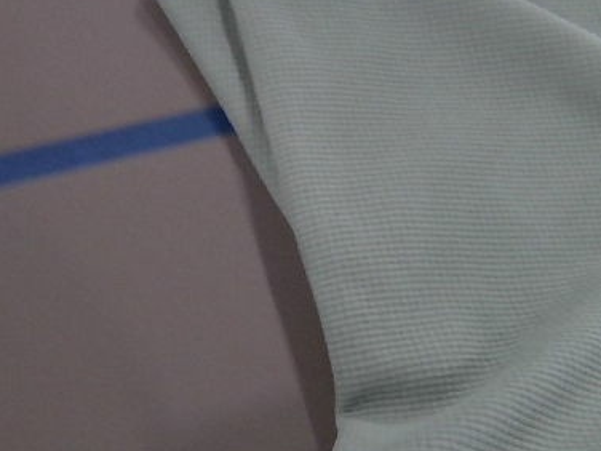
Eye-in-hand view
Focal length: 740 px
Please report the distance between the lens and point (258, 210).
Estimated at 232 millimeters.
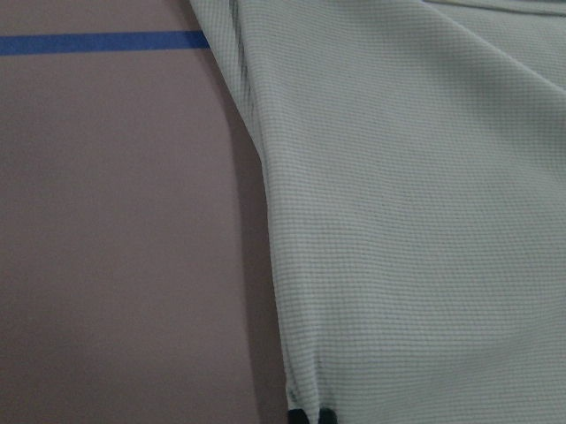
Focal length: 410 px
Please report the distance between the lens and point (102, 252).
Estimated at 166 millimeters.
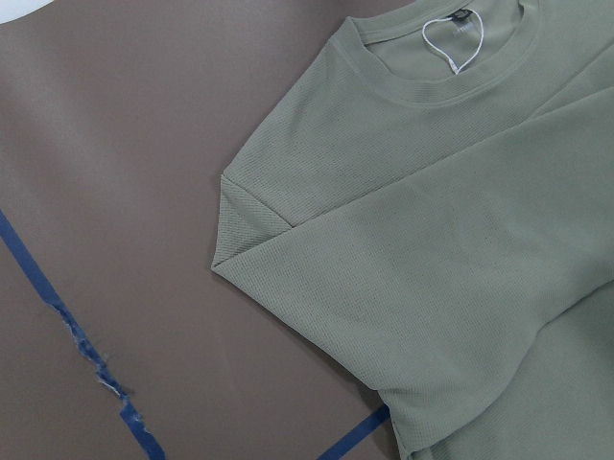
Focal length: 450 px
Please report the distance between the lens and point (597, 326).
Estimated at 350 millimeters.
